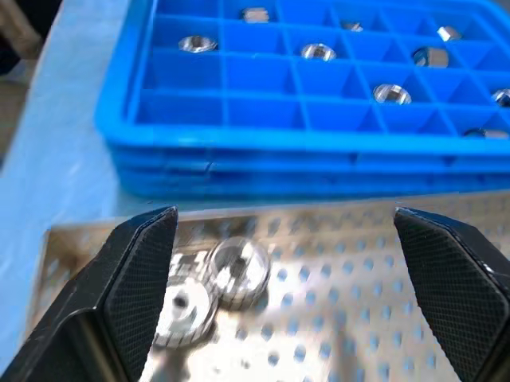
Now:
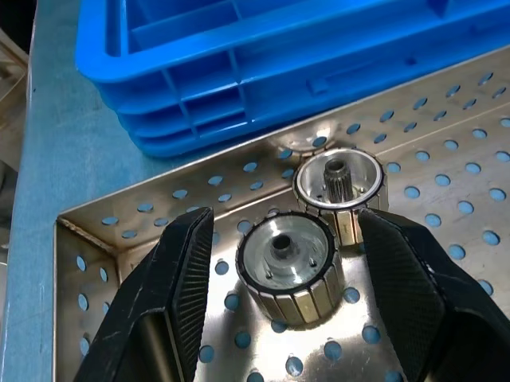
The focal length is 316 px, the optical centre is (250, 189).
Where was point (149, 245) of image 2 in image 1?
hidden
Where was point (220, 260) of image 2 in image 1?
hidden
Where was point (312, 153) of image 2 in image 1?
[245, 230]
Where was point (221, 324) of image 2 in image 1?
hidden
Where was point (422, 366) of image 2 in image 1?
on the gripper
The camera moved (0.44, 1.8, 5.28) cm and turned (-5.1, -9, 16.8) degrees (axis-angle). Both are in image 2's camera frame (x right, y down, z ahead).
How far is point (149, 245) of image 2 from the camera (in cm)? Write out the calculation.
Match in image 1: hidden, so can't triangulate
Depth: about 14.1 cm
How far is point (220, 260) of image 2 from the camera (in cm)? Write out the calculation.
Match in image 1: hidden, so can't triangulate
Depth: about 13.4 cm
